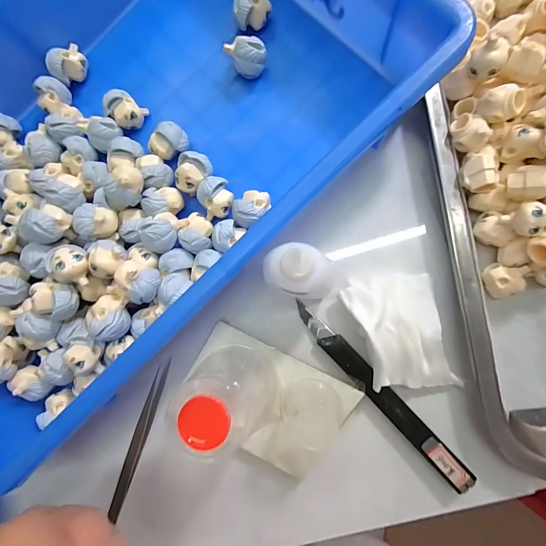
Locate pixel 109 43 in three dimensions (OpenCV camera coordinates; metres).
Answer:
(-0.135, -0.189, 0.255)

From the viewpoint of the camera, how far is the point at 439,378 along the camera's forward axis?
0.20 meters

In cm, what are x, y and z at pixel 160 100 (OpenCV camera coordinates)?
(-8.9, -13.6, 24.4)

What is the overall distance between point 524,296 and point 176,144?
256 millimetres

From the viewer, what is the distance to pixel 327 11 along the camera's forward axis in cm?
22.1

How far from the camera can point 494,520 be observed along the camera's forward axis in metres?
0.62

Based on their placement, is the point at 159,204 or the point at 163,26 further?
the point at 163,26

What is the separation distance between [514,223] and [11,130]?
14.12 inches

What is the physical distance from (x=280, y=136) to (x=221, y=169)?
0.05 metres

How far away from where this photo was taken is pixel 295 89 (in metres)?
0.23

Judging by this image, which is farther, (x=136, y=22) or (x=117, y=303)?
(x=136, y=22)

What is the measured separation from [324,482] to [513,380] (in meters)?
0.14

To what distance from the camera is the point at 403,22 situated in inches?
7.22

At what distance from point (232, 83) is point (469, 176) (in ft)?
0.59

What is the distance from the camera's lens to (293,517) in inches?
8.25

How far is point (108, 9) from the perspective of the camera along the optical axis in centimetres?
24.6

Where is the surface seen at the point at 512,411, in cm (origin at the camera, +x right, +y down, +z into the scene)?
(15.3, 8.8, 19.8)

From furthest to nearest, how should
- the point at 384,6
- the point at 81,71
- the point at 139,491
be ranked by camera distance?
the point at 81,71
the point at 139,491
the point at 384,6

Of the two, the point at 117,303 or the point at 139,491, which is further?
the point at 139,491

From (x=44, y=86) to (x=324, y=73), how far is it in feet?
0.68

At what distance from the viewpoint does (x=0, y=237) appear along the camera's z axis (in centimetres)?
20.4

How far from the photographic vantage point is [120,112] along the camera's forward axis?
0.738 ft

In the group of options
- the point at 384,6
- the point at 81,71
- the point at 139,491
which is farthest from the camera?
the point at 81,71
